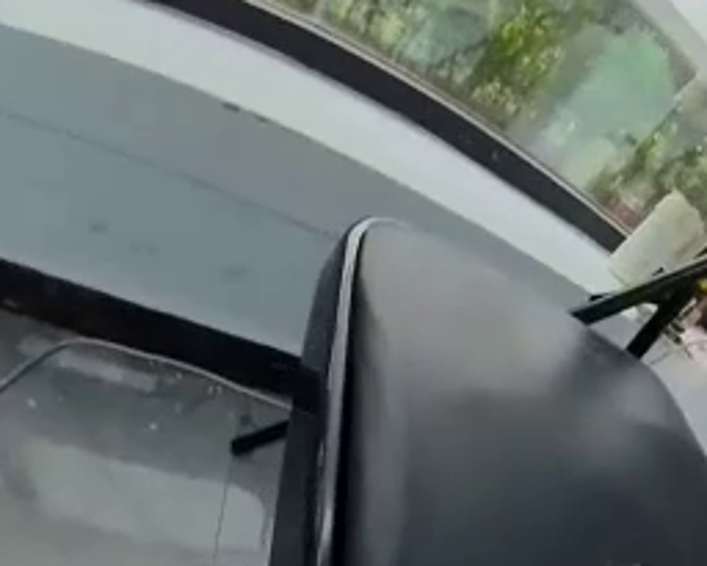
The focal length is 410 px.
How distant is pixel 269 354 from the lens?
579mm

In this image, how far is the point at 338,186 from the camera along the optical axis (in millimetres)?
434

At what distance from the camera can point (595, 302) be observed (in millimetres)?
352

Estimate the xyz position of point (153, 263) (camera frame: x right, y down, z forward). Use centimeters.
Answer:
(-23.7, -2.8, 49.1)

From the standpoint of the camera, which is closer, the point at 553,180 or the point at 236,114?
the point at 236,114

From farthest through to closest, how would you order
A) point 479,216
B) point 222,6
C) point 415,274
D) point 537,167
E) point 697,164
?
1. point 697,164
2. point 537,167
3. point 222,6
4. point 479,216
5. point 415,274

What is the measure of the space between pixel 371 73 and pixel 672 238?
56.6 centimetres

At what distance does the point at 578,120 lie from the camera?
0.78 metres

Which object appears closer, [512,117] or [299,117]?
[299,117]

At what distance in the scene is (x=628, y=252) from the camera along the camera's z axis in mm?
661

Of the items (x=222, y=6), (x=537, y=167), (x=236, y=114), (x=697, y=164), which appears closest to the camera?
(x=236, y=114)

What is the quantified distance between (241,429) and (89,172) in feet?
1.24

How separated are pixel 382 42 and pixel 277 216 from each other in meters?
0.47

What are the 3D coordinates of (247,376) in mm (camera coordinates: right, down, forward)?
(-161, 136, 612)

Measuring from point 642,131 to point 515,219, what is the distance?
50.5 cm

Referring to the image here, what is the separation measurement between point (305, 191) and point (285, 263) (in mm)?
91

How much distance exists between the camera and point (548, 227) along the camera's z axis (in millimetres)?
632

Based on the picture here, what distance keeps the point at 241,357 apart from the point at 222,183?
0.26 m

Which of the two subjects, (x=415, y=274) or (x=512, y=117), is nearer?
(x=415, y=274)

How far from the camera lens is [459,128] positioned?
0.66 meters

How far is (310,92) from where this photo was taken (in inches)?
20.76

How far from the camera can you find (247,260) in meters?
0.49

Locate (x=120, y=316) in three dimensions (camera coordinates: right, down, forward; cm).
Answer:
(-31.4, 3.5, 54.0)
